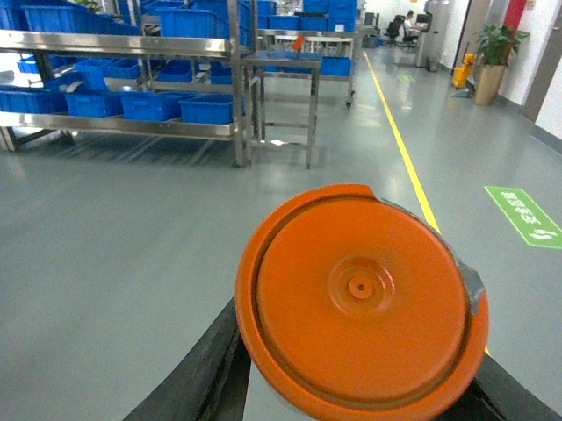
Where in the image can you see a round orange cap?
(359, 297)

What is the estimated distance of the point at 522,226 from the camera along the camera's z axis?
1994 millimetres

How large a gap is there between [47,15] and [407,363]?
2.790m

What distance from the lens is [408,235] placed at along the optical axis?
0.226 ft

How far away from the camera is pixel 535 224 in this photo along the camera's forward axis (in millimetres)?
2018

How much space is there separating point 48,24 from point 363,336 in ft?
9.169

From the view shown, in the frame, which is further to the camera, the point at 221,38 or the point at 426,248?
the point at 221,38

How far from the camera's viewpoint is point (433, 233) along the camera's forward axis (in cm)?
7.0

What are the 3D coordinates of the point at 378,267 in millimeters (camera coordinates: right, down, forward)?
(18, 9, 68)

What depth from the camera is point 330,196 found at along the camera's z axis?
71 mm

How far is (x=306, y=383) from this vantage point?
0.063 meters

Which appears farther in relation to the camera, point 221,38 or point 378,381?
point 221,38

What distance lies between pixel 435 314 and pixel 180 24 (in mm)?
2390

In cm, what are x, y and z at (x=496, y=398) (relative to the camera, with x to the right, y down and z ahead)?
(3.7, 3.2, 6.3)

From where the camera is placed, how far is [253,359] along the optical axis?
0.065 metres

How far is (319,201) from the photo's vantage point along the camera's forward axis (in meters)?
0.071

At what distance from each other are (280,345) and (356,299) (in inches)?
0.66
